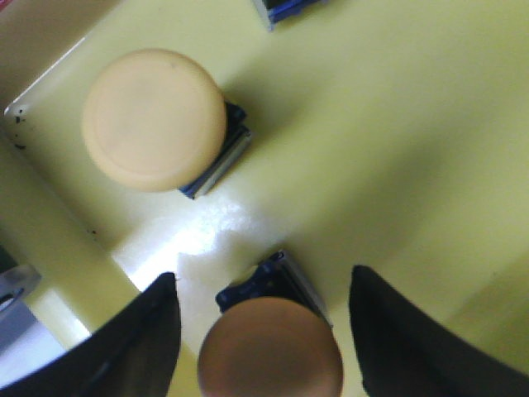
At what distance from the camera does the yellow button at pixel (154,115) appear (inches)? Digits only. 4.2
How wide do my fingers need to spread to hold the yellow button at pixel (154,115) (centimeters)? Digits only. 3.7
